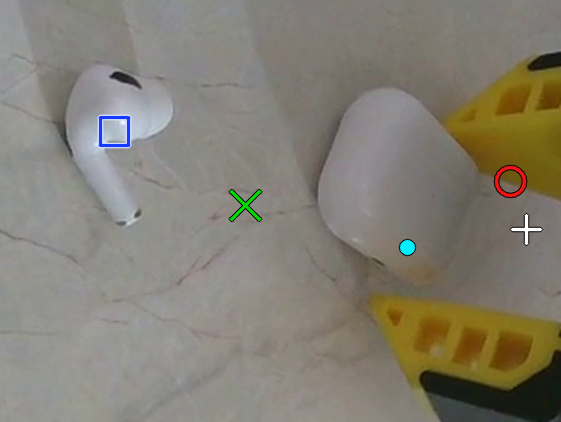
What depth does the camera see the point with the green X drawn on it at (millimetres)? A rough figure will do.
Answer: 187 mm.
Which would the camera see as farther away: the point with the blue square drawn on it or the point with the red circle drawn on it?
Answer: The point with the red circle drawn on it.
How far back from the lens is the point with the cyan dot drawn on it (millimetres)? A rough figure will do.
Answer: 207 mm.
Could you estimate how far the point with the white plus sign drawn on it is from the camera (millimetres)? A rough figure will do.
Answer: 290 mm.
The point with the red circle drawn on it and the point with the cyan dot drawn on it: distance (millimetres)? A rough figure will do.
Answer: 57 mm.
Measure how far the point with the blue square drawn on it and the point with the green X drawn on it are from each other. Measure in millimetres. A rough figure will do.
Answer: 49 mm.
